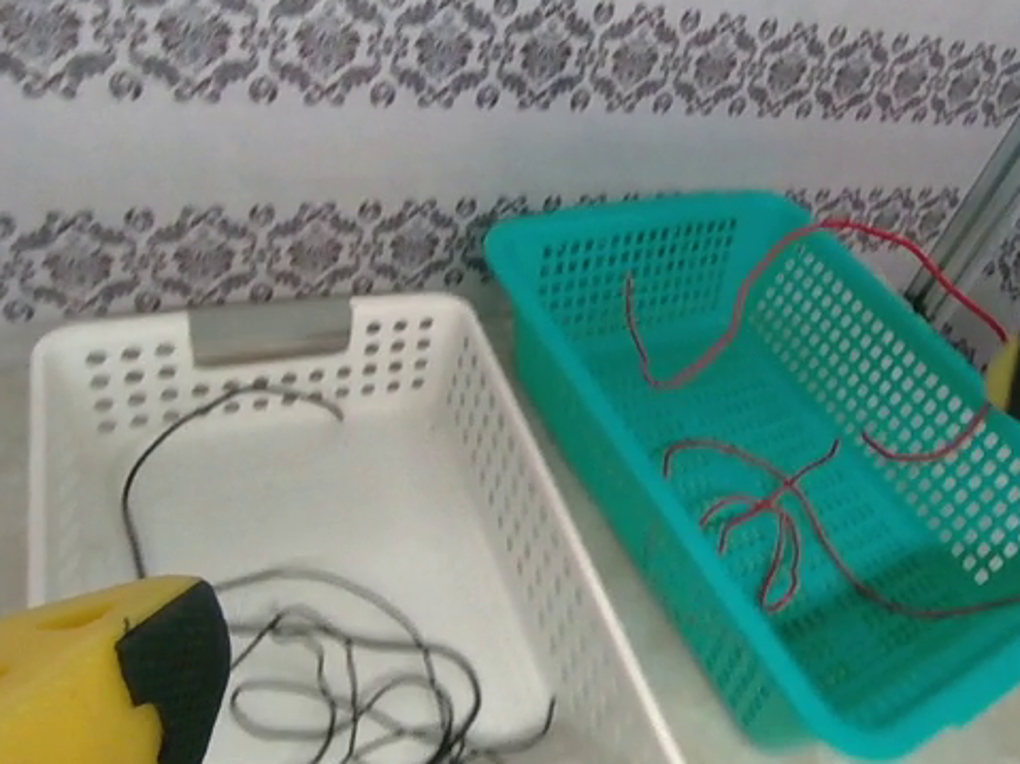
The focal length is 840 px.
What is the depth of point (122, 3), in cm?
36.3
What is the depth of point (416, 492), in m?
0.470
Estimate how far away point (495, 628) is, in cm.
42.4
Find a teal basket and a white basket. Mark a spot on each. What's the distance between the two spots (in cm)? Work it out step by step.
Teal basket: pixel (829, 360), depth ≈ 60.6 cm
White basket: pixel (422, 499), depth ≈ 46.8 cm
Gap in the image plane ≈ 26.9 cm
Depth gap = 60.6 − 46.8 = 13.8 cm
Total distance = √(gap in the image plane² + depth gap²) = √(26.9² + 13.8²) = 30.2 cm
